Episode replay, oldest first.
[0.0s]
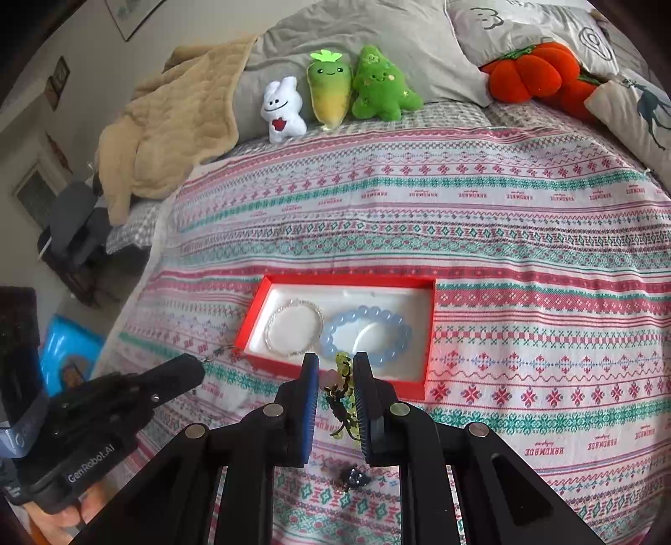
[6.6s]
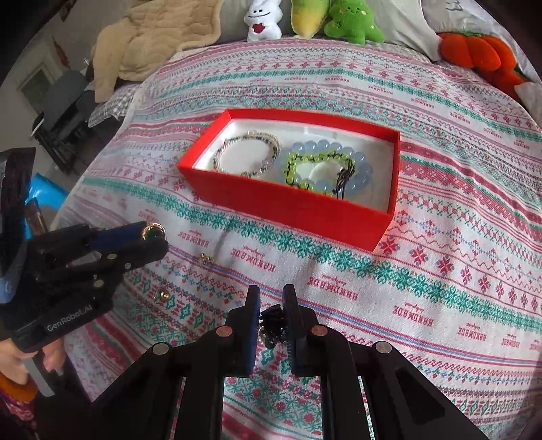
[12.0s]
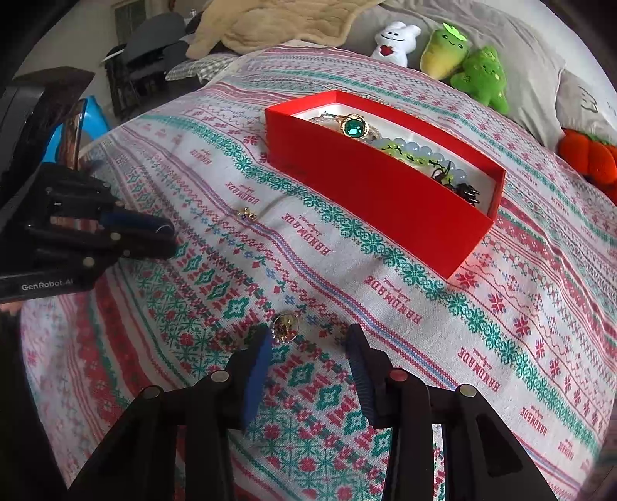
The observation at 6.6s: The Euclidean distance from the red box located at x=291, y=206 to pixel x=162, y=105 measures 40.7 cm.
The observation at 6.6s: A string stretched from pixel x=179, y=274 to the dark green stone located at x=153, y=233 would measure 5.1 cm.
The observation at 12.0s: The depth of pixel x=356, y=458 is 7.8 cm.
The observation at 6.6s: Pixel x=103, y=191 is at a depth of 26.3 cm.
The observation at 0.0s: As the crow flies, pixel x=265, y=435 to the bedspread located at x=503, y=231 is 31.7 cm.
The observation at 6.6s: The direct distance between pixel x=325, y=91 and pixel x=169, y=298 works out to 32.3 cm.
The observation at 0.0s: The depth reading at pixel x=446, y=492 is 4.4 cm.
